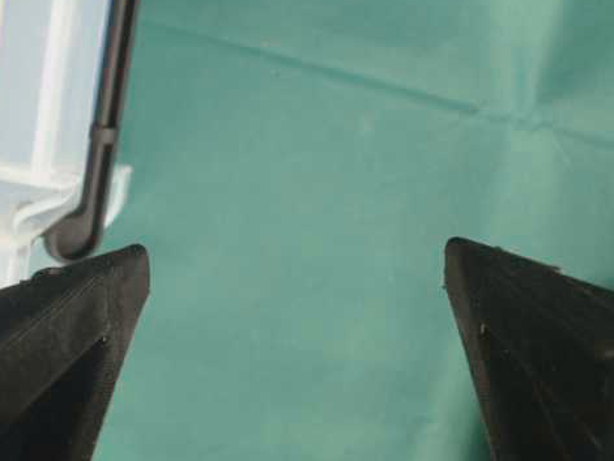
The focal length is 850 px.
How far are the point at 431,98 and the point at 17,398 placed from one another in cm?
30.6

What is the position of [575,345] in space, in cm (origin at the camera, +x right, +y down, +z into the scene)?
(3.2, 1.4, 10.3)

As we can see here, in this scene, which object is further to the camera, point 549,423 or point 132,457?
point 132,457

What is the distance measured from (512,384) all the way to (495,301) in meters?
0.01

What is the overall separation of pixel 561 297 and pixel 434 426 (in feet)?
1.06

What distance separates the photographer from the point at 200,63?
0.39m

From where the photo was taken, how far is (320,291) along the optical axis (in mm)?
410

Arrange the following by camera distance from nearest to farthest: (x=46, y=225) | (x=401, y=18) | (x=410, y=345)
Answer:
(x=46, y=225) < (x=401, y=18) < (x=410, y=345)

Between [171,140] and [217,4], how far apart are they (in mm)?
65

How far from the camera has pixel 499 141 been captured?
0.39 metres

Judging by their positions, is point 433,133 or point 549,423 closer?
point 549,423

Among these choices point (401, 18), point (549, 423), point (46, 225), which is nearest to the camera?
point (549, 423)

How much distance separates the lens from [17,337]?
0.11m

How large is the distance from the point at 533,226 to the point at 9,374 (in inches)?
12.91

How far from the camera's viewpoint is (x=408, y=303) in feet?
1.35

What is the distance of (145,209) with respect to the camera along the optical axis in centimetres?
40.2

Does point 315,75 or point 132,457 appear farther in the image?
point 132,457

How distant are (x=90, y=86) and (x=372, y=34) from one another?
6.93 inches

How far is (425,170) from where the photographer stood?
1.296 feet

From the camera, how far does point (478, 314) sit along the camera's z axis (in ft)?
0.47

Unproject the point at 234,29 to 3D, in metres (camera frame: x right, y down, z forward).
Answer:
(-0.033, -0.091, 0.382)

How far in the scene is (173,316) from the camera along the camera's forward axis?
0.41m

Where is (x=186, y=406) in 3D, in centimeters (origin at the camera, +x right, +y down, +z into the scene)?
(-6.1, 8.8, 42.6)
